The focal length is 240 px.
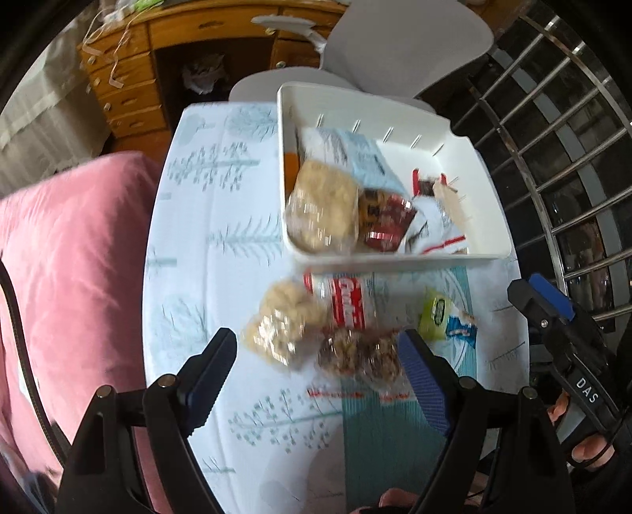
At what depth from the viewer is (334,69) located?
0.66 m

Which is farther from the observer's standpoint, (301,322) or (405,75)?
(405,75)

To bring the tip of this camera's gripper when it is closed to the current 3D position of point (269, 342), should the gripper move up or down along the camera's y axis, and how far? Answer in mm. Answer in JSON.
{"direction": "down", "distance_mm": 35}

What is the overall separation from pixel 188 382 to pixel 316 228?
152 mm

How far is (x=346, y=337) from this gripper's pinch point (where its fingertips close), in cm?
12.7

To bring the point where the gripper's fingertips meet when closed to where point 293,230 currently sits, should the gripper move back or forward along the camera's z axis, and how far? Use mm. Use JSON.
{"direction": "forward", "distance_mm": 63}

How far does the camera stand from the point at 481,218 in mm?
324

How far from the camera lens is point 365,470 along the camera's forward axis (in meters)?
0.23

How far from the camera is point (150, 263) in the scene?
0.767ft

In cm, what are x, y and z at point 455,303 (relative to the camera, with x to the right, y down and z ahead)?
(21.1, 5.4, 32.1)

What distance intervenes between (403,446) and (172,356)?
1.004 ft

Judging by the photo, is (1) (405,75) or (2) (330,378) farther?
(1) (405,75)

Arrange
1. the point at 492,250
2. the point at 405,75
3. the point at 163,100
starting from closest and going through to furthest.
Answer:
the point at 492,250 → the point at 405,75 → the point at 163,100

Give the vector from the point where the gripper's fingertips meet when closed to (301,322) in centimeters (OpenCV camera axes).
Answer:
(-1.2, 1.6, 9.3)

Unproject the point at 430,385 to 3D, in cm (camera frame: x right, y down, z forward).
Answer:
(4.2, 4.3, 7.5)

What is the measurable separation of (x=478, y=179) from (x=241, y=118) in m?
0.40

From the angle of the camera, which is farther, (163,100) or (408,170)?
(163,100)

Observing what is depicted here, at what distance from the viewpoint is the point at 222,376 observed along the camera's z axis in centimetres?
8.8

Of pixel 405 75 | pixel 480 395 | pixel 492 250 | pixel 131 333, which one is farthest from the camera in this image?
pixel 405 75

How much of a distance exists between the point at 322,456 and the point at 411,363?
0.22m

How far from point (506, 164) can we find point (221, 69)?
4.376ft

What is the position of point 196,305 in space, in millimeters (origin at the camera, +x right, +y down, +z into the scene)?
(-127, 40, 239)

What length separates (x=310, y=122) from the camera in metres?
0.32

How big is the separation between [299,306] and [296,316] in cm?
1.0

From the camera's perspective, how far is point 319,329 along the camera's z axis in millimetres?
243

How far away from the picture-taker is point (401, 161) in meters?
0.37

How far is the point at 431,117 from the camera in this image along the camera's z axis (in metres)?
0.31
